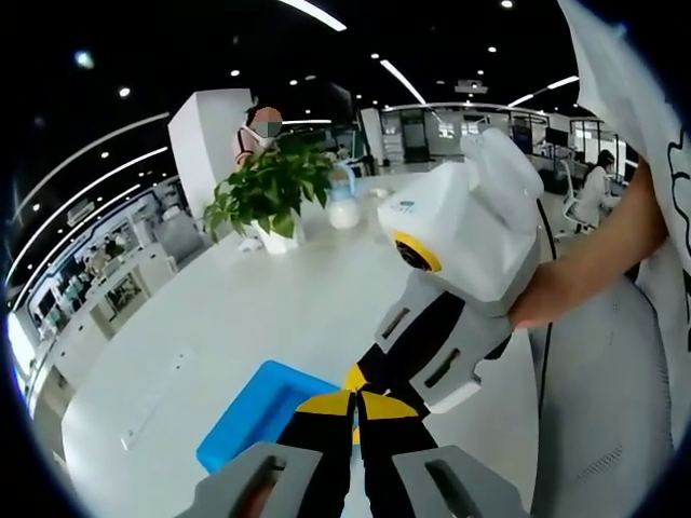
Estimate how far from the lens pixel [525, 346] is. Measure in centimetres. 26.0
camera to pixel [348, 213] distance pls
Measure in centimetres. 71.0
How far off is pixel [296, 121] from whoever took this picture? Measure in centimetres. 447.1
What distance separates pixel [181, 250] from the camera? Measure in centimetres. 180.5
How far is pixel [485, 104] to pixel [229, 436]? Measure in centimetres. 655.7
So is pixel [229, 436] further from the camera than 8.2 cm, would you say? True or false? true
